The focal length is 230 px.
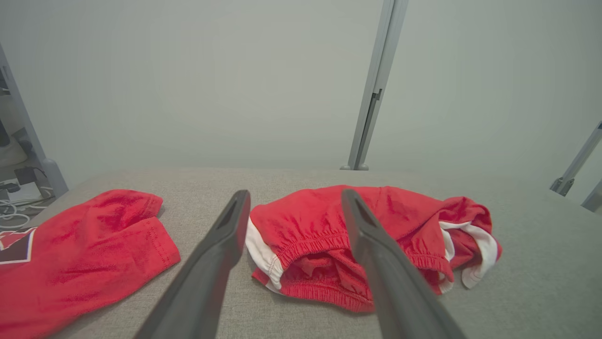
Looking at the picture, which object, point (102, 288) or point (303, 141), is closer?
point (102, 288)

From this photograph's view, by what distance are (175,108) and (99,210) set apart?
1.593 feet

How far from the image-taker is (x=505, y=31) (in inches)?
25.78

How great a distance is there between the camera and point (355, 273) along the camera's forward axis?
21.1 cm

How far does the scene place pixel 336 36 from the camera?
0.619m

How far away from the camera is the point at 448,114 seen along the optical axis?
777mm

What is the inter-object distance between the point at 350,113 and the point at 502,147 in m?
0.646

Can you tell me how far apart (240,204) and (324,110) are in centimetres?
67.0

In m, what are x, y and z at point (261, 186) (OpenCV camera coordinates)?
(-0.069, 0.013, 0.410)

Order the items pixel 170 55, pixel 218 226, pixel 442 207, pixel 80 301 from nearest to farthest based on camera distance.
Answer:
pixel 218 226 < pixel 80 301 < pixel 442 207 < pixel 170 55

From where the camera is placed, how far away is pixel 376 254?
0.072m

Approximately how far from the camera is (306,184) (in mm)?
428

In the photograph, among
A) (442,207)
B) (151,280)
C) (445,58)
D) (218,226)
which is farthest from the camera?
(445,58)

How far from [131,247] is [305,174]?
0.312 meters

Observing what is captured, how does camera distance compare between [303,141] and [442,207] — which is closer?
[442,207]

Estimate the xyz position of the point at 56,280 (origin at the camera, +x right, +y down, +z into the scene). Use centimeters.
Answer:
(-22.1, 9.2, 19.6)

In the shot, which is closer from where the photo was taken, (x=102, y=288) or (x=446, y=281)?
(x=102, y=288)

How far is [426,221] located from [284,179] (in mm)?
253

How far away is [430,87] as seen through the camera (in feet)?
2.377

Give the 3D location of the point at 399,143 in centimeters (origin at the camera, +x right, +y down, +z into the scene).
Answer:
(35.3, -12.5, 81.6)

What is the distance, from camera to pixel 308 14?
0.586 metres

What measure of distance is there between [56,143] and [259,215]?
2.627 ft

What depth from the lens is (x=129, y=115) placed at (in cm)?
64.6
